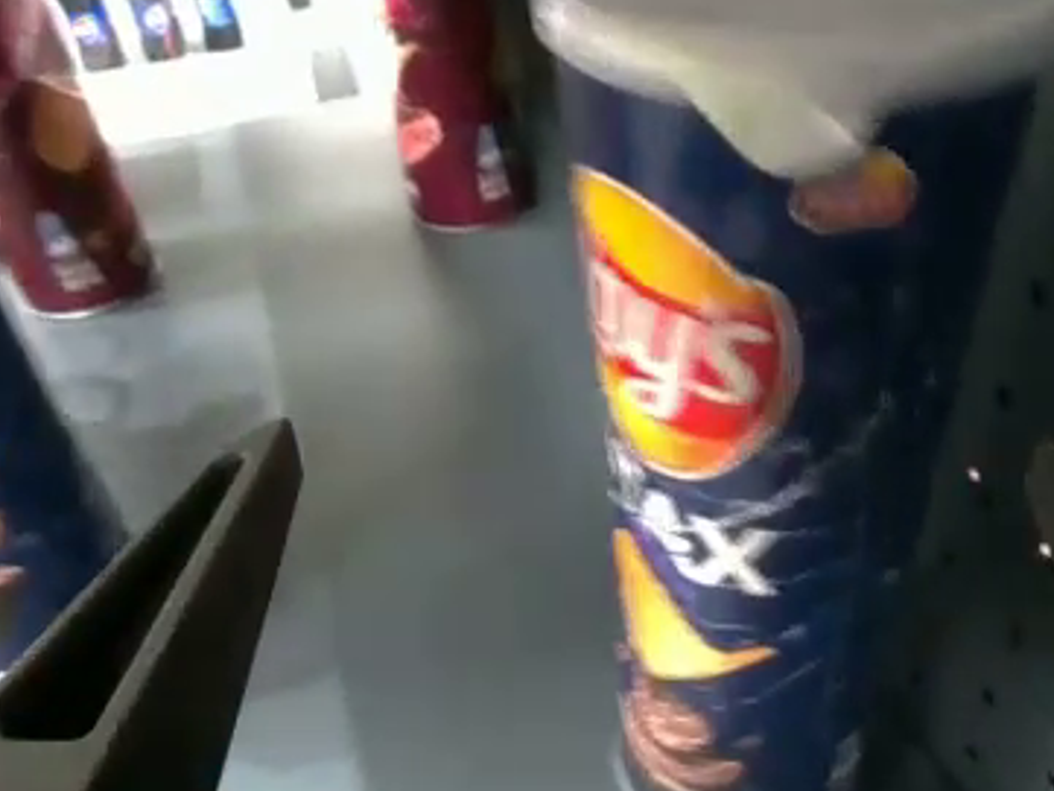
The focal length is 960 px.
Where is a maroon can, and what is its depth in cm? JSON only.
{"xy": [462, 135], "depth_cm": 48.6}
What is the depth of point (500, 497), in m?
0.38
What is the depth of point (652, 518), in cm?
17.7
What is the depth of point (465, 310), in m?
0.48
